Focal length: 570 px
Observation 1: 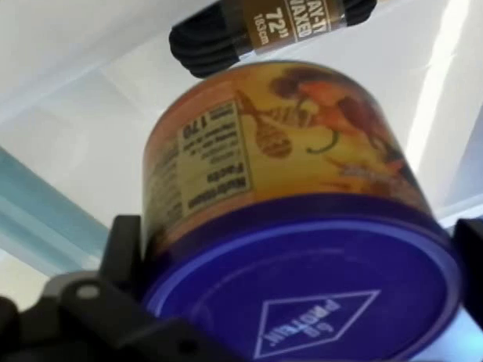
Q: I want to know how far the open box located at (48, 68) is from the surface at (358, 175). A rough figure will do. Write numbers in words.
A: ninety-three millimetres
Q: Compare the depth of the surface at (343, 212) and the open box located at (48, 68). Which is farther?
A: the open box located at (48, 68)
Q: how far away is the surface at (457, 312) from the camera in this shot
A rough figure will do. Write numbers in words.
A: one hundred fifty-four millimetres
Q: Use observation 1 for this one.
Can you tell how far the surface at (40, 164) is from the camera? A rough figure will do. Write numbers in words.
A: three hundred sixty-eight millimetres
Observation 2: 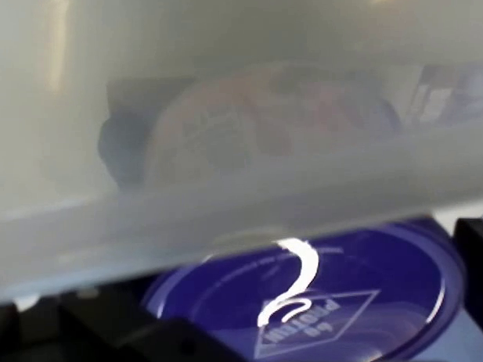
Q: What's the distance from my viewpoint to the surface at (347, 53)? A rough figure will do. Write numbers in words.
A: two hundred seven millimetres
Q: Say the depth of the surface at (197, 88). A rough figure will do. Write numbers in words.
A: two hundred seven millimetres
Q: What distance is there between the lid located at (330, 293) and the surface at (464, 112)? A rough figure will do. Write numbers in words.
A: one hundred fourteen millimetres
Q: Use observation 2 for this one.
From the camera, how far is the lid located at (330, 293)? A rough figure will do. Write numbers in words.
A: one hundred fifty millimetres
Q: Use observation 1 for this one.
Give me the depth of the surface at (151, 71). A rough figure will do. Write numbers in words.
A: three hundred twenty-four millimetres
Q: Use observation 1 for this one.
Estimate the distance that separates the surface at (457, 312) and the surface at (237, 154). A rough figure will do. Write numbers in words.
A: seventy millimetres
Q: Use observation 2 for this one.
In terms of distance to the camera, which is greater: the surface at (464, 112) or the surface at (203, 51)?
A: the surface at (464, 112)
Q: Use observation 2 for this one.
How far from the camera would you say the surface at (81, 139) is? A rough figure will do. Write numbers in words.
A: two hundred fifteen millimetres
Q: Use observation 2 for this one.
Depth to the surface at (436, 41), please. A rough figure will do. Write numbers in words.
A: two hundred ten millimetres
